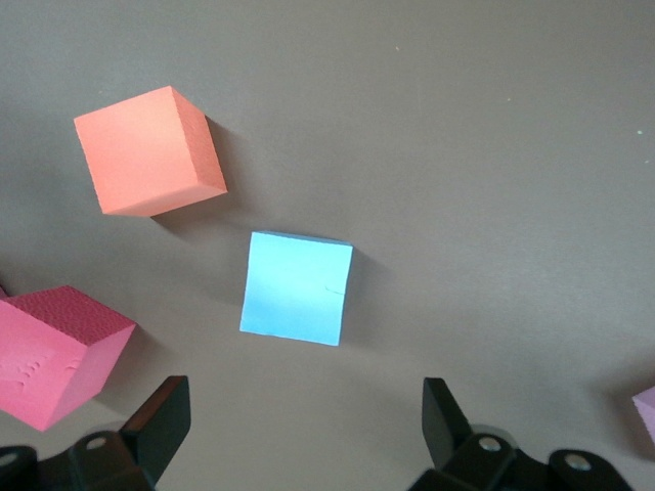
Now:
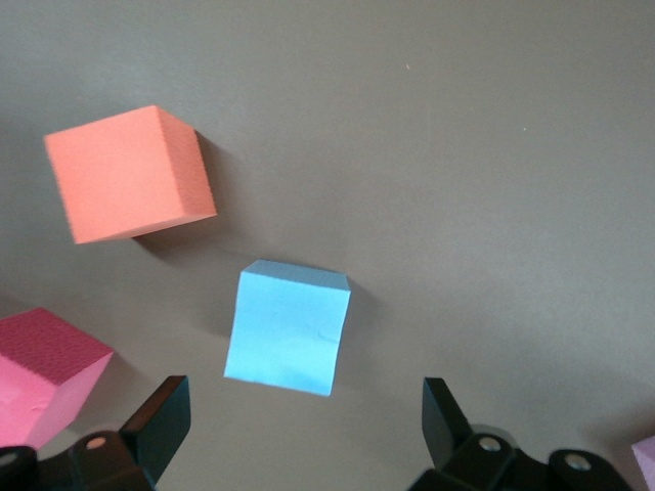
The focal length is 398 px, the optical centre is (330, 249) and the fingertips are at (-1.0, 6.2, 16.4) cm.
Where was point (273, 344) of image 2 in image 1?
[283, 299]
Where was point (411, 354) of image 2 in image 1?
[414, 314]
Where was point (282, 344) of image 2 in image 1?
[292, 298]
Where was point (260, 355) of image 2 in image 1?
[272, 310]
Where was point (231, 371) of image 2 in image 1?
[246, 326]
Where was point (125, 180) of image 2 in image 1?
[145, 154]
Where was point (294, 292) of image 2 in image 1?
[301, 248]
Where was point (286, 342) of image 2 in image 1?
[295, 296]
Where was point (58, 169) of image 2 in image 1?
[86, 147]
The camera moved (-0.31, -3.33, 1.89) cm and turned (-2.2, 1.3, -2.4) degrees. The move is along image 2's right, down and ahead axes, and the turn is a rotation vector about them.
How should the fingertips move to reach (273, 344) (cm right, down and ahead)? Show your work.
Match in image 1: (283, 299)
Lens distortion: small
Corrected for the turn = (283, 299) rotated by (2.2, -1.3, 2.4) degrees = (272, 281)
Disparity in y = 281 - 344 = -63 px
Pixels from centre = 281 - 249 = 32 px
Depth = (focal length · move down - pixels from centre · move ahead) / disparity = (398 · (-3.33) - 32 · 1.89) / (-63) = (-1325.34 - 60.48) / (-63) = -1385.82 / (-63) = 22.0 cm
Right of the camera = (x - centre x) · depth / focal length = (273 - 330) · 22.0 / 398 = -3.2 cm
Down from the camera = (y - centre y) · depth / focal length = (344 - 249) · 22.0 / 398 = 5.3 cm
From the fingertips = (right, down, depth) - fingertips = (-3.2, 5.3, 22.0) - (-1.0, 6.2, 16.4) = (-2.2, -0.9, 5.6) cm
Between the fingers? no
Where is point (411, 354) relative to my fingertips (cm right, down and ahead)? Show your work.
Match in image 1: (414, 314)
Lens distortion: small
Corrected for the turn = (414, 314) rotated by (2.2, -1.3, 2.4) degrees = (402, 301)
Disparity in y = 301 - 354 = -53 px
Pixels from centre = 301 - 249 = 52 px
Depth = (focal length · move down - pixels from centre · move ahead) / disparity = (398 · (-3.33) - 52 · 1.89) / (-53) = (-1325.34 - 98.28) / (-53) = -1423.62 / (-53) = 26.9 cm
Right of the camera = (x - centre x) · depth / focal length = (411 - 330) · 26.9 / 398 = 5.5 cm
Down from the camera = (y - centre y) · depth / focal length = (354 - 249) · 26.9 / 398 = 7.1 cm
From the fingertips = (right, down, depth) - fingertips = (5.5, 7.1, 26.9) - (-1.0, 6.2, 16.4) = (6.5, 0.9, 10.5) cm
Between the fingers? no
